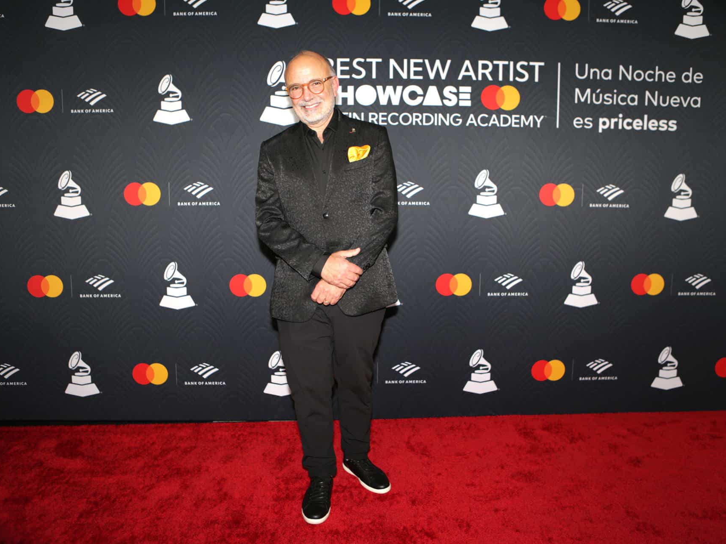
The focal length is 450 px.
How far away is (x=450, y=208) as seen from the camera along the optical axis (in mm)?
2562

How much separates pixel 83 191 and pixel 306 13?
1582mm

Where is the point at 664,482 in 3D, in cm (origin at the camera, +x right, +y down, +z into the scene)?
(137, 95, 200)

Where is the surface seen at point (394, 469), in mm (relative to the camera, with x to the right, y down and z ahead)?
(149, 945, 2149)

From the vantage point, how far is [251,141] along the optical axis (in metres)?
2.52

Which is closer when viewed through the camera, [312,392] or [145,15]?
[312,392]

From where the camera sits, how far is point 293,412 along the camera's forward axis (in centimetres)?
269

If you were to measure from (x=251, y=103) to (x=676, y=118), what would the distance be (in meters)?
2.41

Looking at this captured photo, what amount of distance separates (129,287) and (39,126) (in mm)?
1000

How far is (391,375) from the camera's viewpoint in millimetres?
2676

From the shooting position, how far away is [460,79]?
247 centimetres

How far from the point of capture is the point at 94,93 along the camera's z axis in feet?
8.28

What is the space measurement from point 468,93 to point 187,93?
60.9 inches

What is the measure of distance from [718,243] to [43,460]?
3.86m

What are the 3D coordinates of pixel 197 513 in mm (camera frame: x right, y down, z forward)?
(-678, 993, 1873)

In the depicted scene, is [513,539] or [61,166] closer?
[513,539]

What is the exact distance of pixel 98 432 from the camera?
259 cm

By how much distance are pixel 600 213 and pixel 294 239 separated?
6.05 ft

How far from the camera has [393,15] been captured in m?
2.44

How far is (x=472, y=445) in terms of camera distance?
2357 millimetres

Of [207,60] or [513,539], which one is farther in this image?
[207,60]
